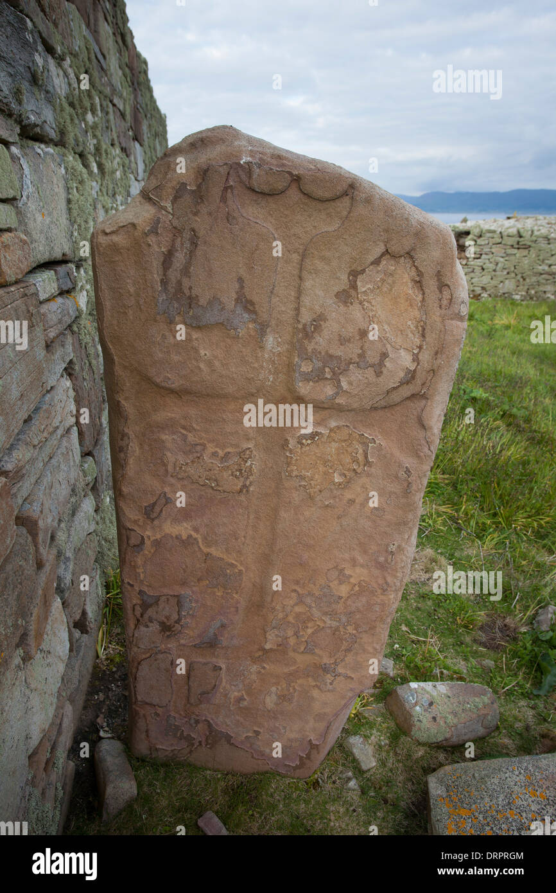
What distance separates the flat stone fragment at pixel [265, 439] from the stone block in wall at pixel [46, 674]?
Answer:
Looks like 2.3 ft.
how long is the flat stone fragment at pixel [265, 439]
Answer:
I'd guess 4.1 ft.
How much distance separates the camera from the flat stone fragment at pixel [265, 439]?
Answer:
Roughly 4.9 ft.
